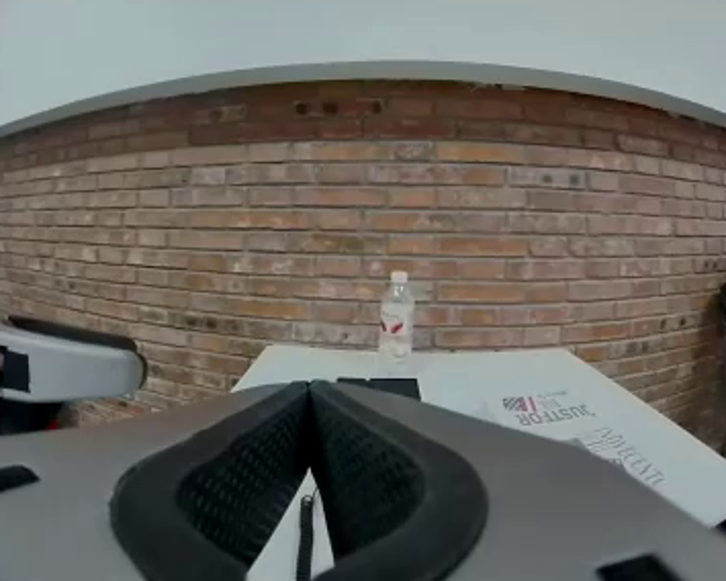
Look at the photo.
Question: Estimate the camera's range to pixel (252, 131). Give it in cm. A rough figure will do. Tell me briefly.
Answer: Pixel (252, 131) appears at a camera distance of 71cm.

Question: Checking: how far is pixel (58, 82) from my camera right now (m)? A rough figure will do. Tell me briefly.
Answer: The distance between the lens and pixel (58, 82) is 0.52m.

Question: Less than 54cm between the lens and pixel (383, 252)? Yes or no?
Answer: No.

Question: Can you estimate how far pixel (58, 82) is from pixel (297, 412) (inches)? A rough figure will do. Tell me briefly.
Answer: The distance separating pixel (297, 412) and pixel (58, 82) is roughly 47in.

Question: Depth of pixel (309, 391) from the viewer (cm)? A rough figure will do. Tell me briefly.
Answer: The depth of pixel (309, 391) is 11cm.

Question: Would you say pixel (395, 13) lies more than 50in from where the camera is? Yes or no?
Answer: No.

